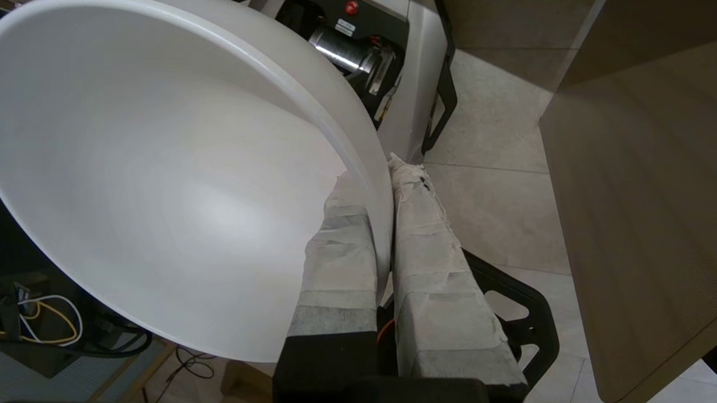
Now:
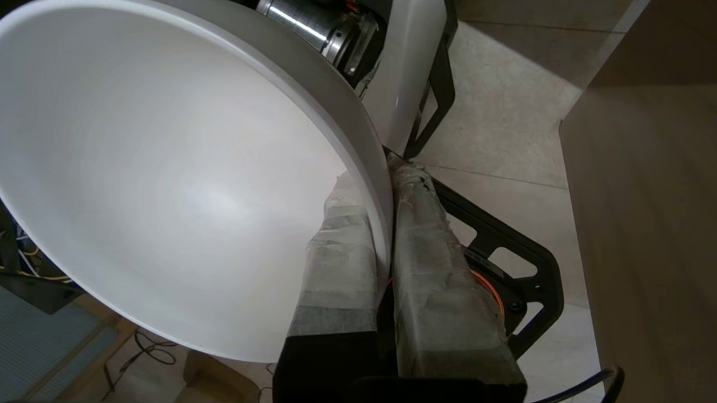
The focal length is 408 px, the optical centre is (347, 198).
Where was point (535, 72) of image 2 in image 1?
[516, 83]
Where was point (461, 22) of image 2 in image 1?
[457, 49]
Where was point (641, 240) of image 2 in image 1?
[588, 167]
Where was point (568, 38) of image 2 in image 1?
[538, 55]
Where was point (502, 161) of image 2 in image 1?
[498, 156]
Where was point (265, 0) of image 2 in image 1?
[312, 41]
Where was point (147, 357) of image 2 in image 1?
[186, 373]
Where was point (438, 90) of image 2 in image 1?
[445, 97]
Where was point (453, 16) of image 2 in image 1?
[451, 43]
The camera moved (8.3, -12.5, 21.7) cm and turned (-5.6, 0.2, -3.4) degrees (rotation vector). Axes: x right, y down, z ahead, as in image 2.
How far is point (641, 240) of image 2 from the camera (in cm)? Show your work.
Same point in image 1: (588, 167)
Lens distortion: small
With the camera's turn undone = (588, 167) rotated by (5.6, -0.2, 3.4) degrees = (591, 141)
Parallax in y = 141 − 240 = -99 px
Pixels from centre = 141 − 198 = -57 px
Depth = (focal length × move down − pixels from centre × move ahead) ÷ parallax = (408 × (-12.5) − (-57) × 21.7) ÷ (-99) = (-5100 − (-1236.9)) ÷ (-99) = -3863.1 ÷ (-99) = 39.0 cm
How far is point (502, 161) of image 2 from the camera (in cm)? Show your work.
Same point in image 1: (498, 156)
Lens distortion: small
With the camera's turn undone = (498, 156) rotated by (5.6, -0.2, 3.4) degrees = (502, 124)
Parallax in y = 124 − 161 = -37 px
Pixels from centre = 124 − 198 = -74 px
Depth = (focal length × move down − pixels from centre × move ahead) ÷ parallax = (408 × (-12.5) − (-74) × 21.7) ÷ (-37) = (-5100 − (-1605.8)) ÷ (-37) = -3494.2 ÷ (-37) = 94.4 cm
